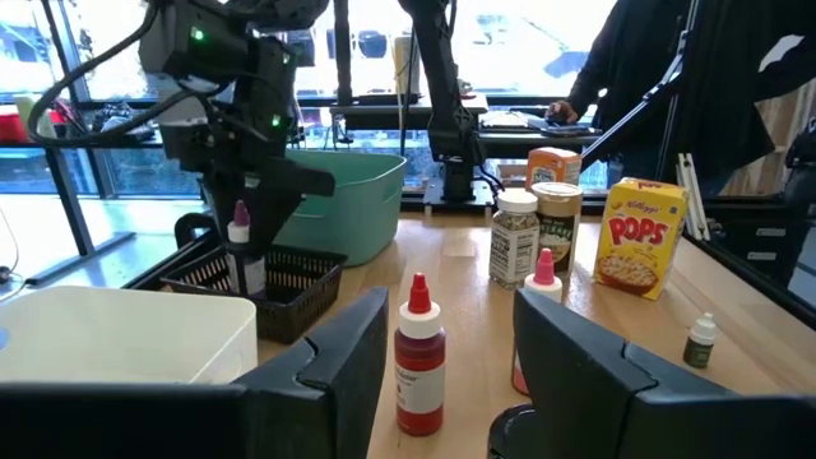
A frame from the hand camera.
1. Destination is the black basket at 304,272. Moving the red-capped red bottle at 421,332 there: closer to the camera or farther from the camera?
Farther.
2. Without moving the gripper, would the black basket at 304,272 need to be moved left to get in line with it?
No.
